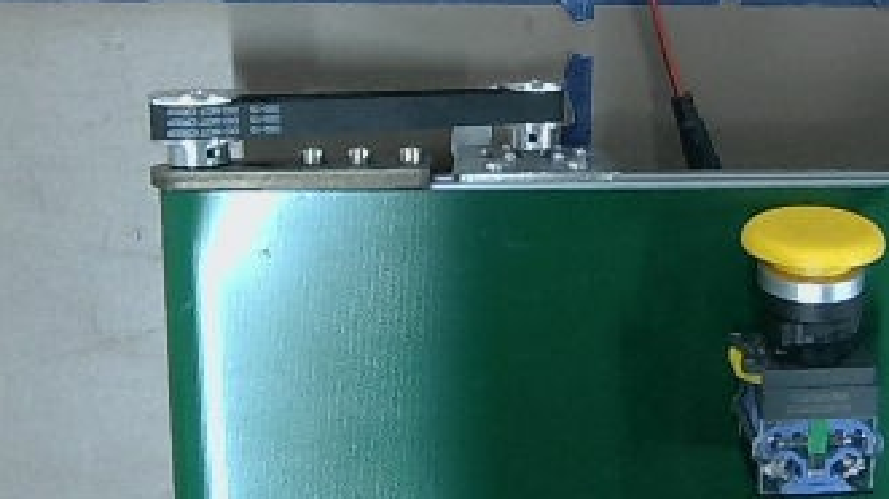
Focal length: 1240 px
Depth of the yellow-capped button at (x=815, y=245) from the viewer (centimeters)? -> 34.6
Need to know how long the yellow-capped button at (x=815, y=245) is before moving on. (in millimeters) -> 39
